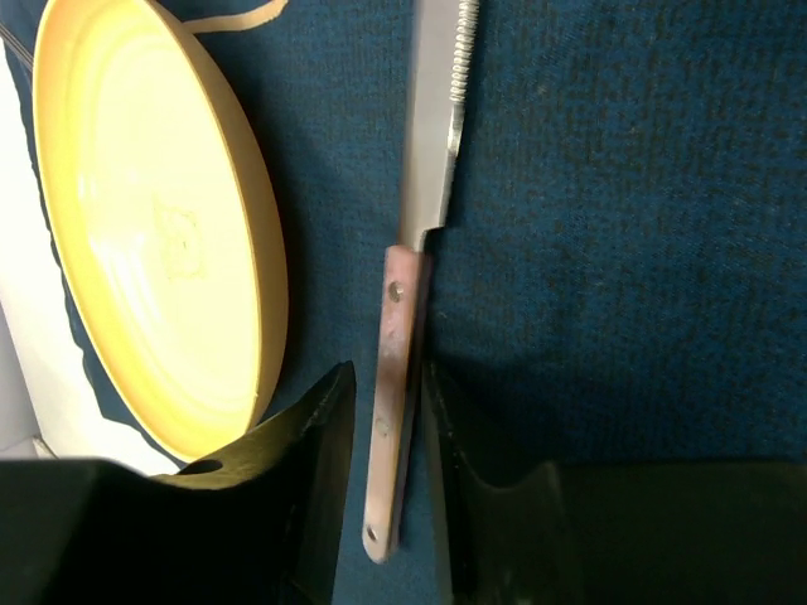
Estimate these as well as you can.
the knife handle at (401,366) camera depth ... 0.141 metres
